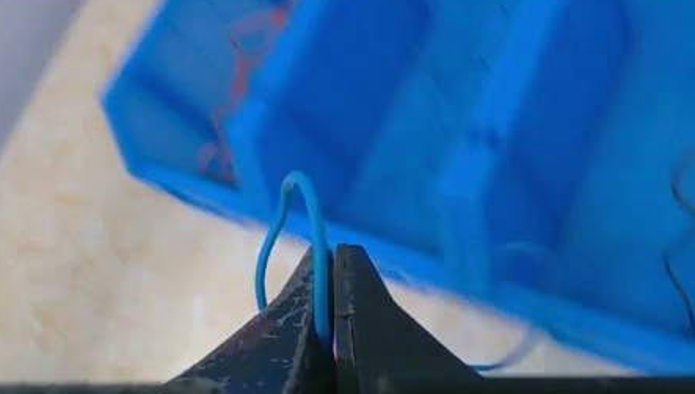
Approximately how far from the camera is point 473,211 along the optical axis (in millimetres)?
317

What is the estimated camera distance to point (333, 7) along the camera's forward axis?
1.418 feet

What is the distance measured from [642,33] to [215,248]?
34.2cm

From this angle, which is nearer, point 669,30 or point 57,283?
point 669,30

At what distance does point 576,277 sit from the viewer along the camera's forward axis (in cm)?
38.4

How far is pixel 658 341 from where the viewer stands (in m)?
0.30

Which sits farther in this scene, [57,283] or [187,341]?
[57,283]

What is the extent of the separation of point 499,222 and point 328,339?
252mm

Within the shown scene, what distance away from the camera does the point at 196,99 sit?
55.1 cm

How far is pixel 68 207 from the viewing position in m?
0.65

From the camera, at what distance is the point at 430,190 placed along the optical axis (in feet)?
1.50

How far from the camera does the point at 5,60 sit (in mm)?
790

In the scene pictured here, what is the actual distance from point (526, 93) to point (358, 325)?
0.26 m

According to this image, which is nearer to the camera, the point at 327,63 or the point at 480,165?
the point at 480,165

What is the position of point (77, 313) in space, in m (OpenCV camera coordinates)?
(-0.226, 0.097, 0.576)

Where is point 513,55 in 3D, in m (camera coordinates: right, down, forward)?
(0.084, -0.071, 0.336)

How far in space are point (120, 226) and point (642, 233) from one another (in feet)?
1.40

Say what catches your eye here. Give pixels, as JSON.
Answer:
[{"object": "thin blue cable", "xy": [320, 267]}]
